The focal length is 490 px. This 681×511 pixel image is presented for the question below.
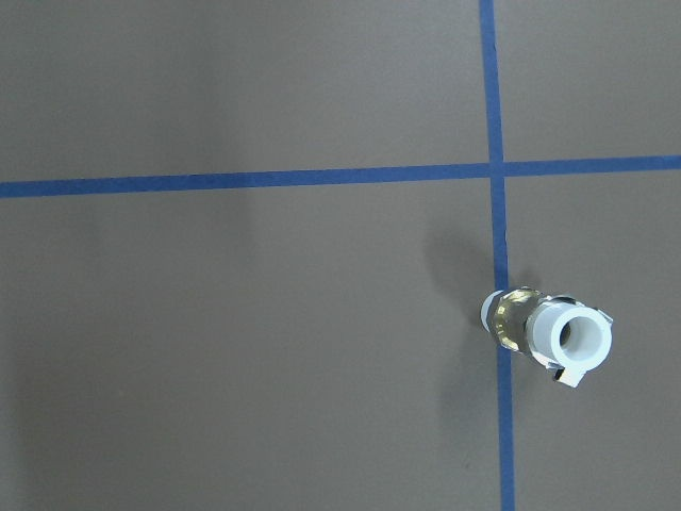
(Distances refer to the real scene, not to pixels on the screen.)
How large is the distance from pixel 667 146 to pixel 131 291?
1.268 ft

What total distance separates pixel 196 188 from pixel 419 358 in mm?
191

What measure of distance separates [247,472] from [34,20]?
1.082 ft

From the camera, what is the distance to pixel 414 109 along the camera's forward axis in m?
0.34

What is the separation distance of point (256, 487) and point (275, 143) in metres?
0.23

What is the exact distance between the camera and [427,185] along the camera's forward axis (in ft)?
1.11

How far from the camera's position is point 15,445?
0.33 metres

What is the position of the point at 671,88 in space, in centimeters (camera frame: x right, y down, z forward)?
(23.6, -12.0, 34.9)

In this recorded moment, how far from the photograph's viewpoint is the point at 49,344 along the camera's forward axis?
1.070 feet

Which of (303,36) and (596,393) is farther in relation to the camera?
(596,393)

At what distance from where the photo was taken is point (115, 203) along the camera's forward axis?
32.6 cm

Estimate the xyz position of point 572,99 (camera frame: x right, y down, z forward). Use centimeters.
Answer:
(16.2, -11.0, 34.5)

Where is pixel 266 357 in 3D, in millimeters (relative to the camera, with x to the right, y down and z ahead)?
(-50, 68, 336)

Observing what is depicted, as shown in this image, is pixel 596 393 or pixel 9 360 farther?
pixel 596 393

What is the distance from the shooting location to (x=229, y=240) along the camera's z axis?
332 millimetres

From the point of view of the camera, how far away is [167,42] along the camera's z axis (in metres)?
0.32

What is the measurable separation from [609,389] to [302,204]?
25.5 centimetres

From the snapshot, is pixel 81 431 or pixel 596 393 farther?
pixel 596 393

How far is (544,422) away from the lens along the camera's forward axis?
351 mm

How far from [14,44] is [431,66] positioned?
274 mm

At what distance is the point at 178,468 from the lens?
1.098ft
